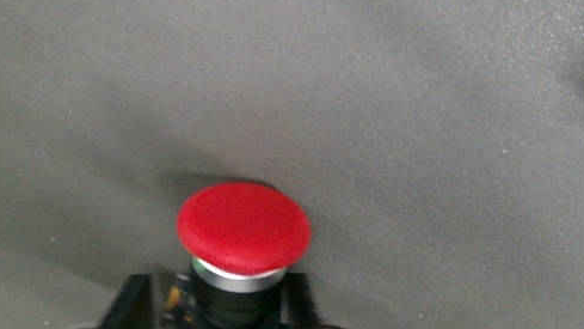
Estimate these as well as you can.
To fit around the red-capped button, the fingers should spread 0.038 m.
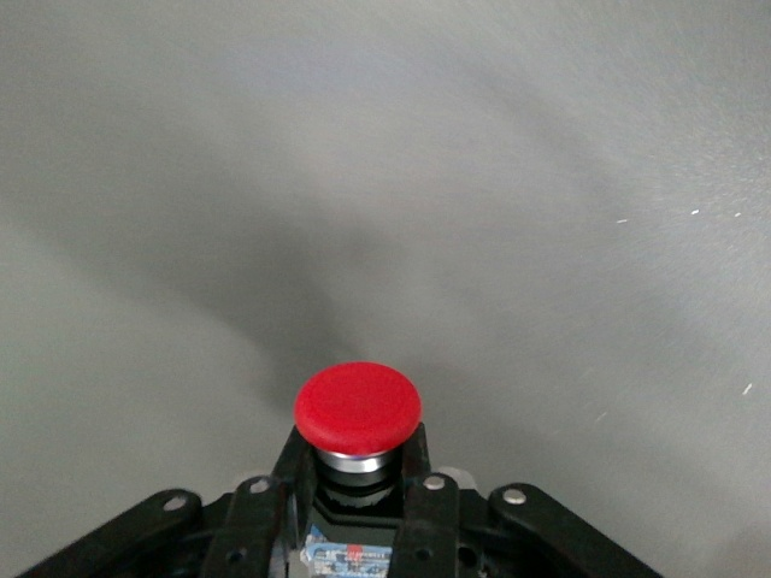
To fit around the red button, the fingers should spread 0.038 m.
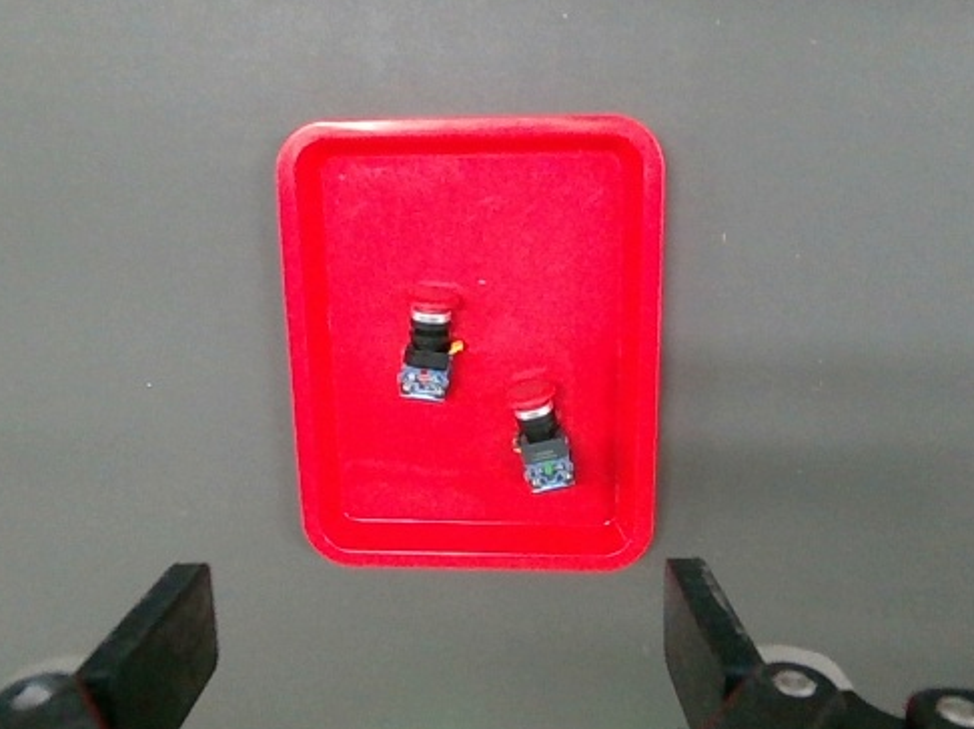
To fit around the red tray, the fingers should spread 0.268 m.
